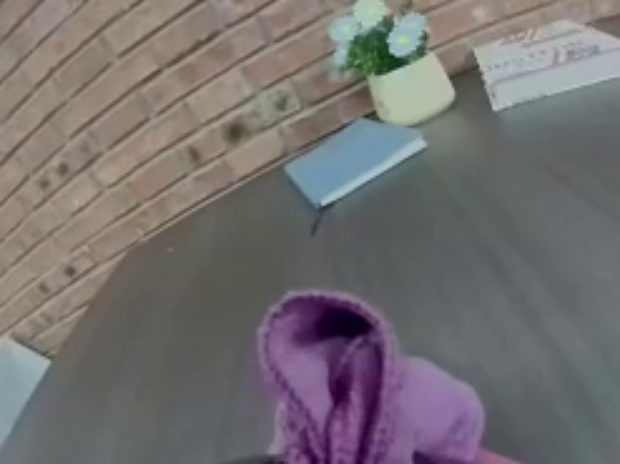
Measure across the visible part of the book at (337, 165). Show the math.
Physical size ≈ 15.3 cm
Edge pixels: (299, 189), (400, 128)
Apparent size = √((400 − 299)² + (189 − 128)²) = 118 px
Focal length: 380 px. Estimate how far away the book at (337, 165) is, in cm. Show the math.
Distance = focal length × physical size ÷ apparent size = 380 × 15.3 ÷ 118 = 49.3 cm
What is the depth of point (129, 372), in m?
0.336
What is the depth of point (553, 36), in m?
0.452
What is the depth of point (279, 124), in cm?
62.9
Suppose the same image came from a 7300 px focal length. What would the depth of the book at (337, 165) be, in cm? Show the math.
Distance = focal length × physical size ÷ apparent size = 7300 × 15.3 ÷ 118 = 946.5 cm
